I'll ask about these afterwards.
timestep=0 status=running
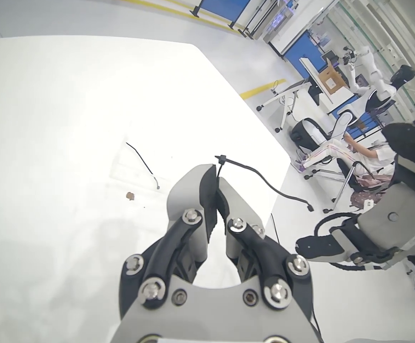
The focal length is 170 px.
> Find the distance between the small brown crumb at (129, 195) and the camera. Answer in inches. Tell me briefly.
Roughly 10.4 inches.
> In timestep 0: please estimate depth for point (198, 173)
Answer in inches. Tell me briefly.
Roughly 3.8 inches from the viewpoint.
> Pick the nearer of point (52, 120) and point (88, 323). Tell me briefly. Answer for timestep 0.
Point (88, 323), I think.
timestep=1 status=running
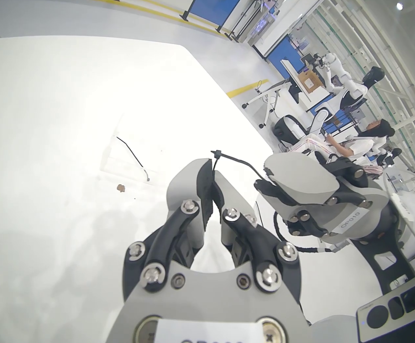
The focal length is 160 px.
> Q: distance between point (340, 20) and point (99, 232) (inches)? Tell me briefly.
259.1 inches
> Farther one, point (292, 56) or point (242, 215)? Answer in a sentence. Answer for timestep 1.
Point (292, 56) is farther.
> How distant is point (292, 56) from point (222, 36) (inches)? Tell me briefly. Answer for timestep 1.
Straight line: 89.3 inches.
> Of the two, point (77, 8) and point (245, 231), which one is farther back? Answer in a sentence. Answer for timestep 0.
My answer is point (77, 8).
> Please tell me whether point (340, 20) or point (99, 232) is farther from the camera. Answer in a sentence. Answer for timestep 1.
It would be point (340, 20).
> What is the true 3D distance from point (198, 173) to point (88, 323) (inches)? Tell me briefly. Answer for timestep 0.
Estimated: 8.5 inches.
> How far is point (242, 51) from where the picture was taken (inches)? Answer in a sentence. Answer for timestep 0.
It's about 130.5 inches away.
